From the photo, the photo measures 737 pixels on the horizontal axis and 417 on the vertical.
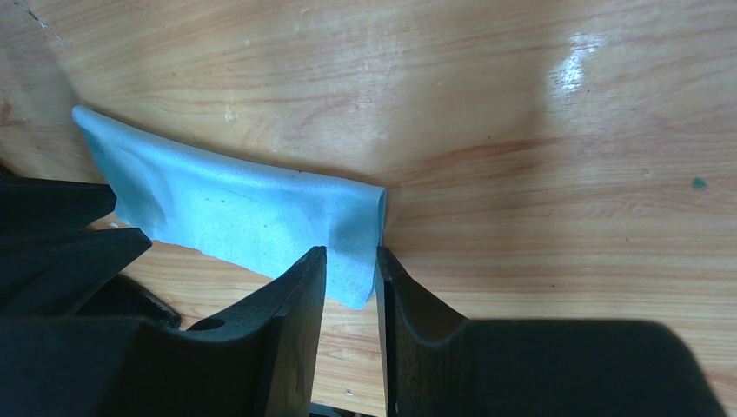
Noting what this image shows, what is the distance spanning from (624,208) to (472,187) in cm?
4.4

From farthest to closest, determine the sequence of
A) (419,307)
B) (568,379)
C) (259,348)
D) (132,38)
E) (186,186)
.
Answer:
(186,186), (132,38), (419,307), (259,348), (568,379)

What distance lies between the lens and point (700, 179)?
0.099m

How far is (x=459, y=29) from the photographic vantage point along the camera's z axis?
99 millimetres

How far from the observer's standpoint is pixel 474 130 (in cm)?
11.3

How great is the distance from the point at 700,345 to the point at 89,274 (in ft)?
0.764

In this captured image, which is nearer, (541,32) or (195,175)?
(541,32)

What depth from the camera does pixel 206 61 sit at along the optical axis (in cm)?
13.0

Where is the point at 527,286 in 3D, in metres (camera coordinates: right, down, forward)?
(0.059, 0.029, 0.136)

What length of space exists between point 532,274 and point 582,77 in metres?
0.068

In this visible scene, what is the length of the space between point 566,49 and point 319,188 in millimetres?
87

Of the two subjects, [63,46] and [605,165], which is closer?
[605,165]

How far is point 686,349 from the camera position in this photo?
1.27 inches

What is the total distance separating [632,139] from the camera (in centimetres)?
10.0

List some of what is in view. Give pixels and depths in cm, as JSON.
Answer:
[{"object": "cloth", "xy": [252, 213], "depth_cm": 15.9}]

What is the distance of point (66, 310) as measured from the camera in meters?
0.155

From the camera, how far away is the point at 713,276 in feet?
0.367

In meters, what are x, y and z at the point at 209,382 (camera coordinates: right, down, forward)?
(-0.020, 0.023, 0.048)
